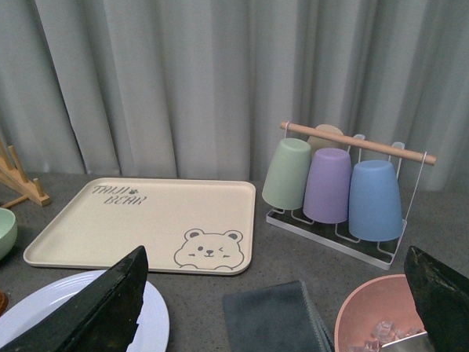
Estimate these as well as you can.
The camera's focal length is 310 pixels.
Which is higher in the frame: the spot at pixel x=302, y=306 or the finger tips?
The finger tips are higher in the frame.
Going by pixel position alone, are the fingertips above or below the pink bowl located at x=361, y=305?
In the picture, the fingertips are above the pink bowl located at x=361, y=305.
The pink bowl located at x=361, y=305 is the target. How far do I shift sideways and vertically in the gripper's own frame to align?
Go 123 mm to the right and 222 mm down.
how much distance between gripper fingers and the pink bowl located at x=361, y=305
Estimated at 299 mm.
